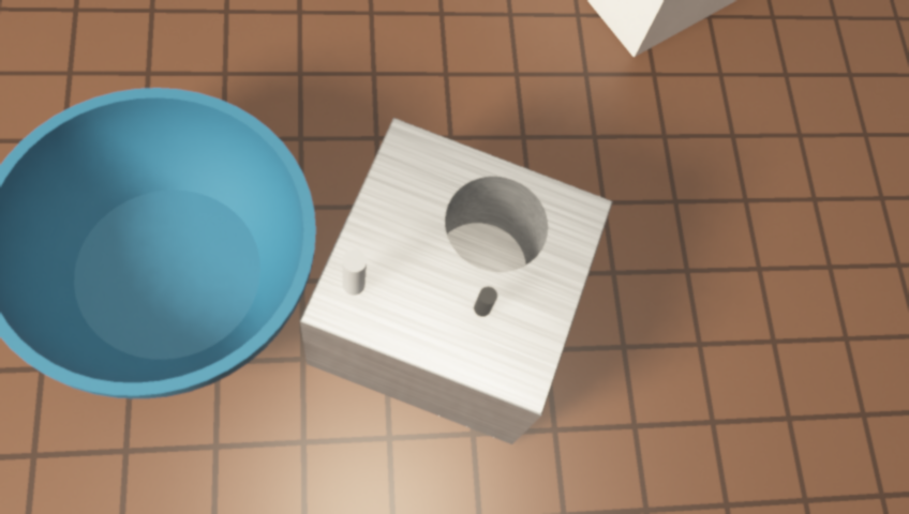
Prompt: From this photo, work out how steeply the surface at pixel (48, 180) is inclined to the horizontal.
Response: roughly 68 deg

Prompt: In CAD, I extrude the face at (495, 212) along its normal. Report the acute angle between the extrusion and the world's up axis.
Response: roughly 90 deg

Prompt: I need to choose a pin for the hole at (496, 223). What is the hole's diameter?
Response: roughly 0.033 m

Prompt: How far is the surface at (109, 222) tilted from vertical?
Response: roughly 90 deg

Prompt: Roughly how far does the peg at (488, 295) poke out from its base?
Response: roughly 0.013 m

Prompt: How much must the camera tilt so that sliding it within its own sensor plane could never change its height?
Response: roughly 22 deg

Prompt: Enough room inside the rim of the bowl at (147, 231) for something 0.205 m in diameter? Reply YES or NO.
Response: NO

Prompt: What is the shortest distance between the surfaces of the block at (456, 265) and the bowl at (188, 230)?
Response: roughly 0.004 m

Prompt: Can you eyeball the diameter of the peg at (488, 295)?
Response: roughly 0.006 m

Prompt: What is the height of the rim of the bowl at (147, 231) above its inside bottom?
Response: roughly 0.036 m

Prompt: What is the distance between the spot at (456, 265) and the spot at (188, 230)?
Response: roughly 0.104 m

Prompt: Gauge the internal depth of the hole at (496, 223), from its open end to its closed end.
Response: roughly 0.039 m

